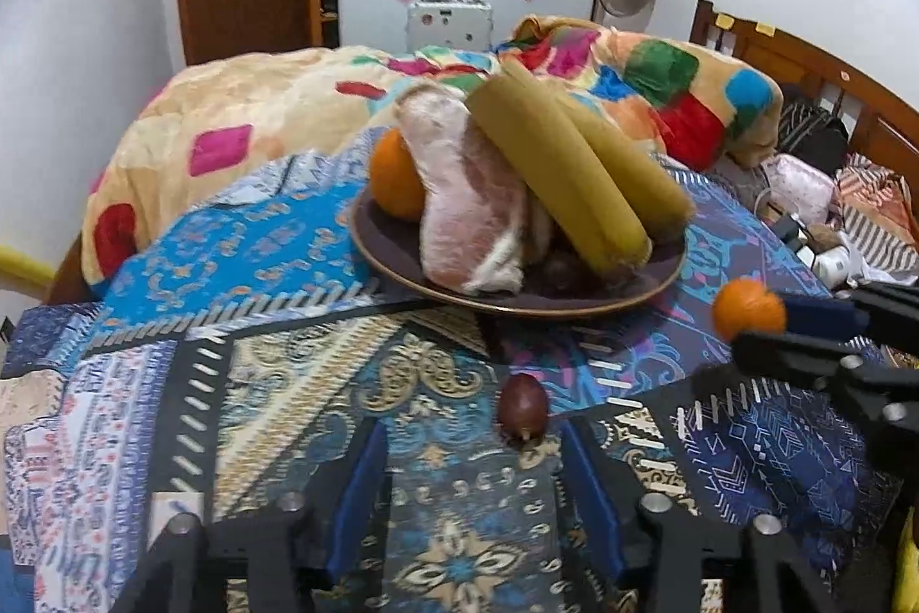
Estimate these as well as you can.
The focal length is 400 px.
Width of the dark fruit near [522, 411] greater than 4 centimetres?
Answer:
no
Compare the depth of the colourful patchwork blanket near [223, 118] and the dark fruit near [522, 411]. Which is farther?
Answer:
the colourful patchwork blanket
